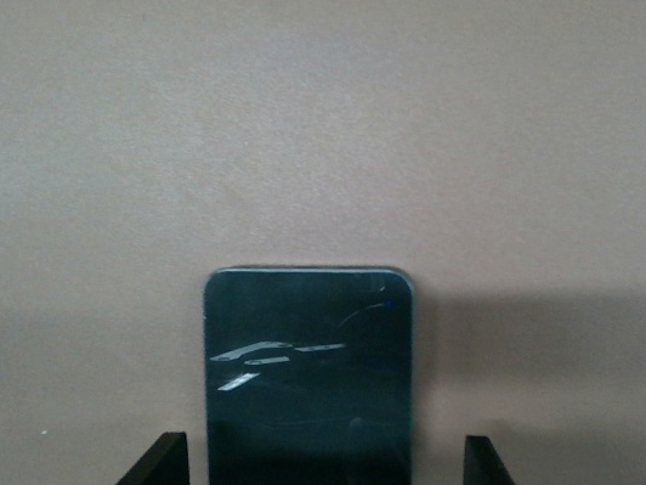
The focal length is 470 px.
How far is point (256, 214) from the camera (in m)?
0.173
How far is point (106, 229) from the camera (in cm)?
17.9
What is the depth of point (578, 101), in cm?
16.1
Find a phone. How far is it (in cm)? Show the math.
Pixel: (307, 345)
Endpoints: (207, 386), (412, 388)
Apparent span = √((412 - 207)² + (388 - 386)²) = 205 px
Actual span ≈ 7.1 cm
Depth = focal length × actual span / apparent span = 470 × 7.1 / 205 = 16.3 cm
